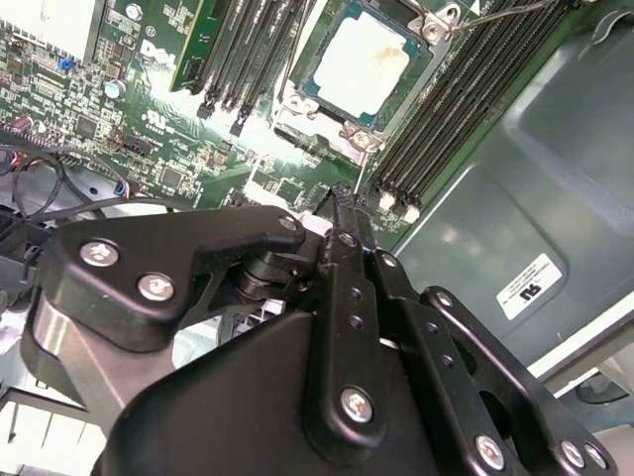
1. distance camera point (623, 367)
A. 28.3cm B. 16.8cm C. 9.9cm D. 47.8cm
A. 28.3cm
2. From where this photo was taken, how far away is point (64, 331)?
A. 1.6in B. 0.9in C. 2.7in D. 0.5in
C. 2.7in
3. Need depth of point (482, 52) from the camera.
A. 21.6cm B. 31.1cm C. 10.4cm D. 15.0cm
A. 21.6cm
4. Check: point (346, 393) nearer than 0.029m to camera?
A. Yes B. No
B. No
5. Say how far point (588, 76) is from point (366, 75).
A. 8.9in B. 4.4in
B. 4.4in
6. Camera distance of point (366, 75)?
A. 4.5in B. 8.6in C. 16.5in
B. 8.6in
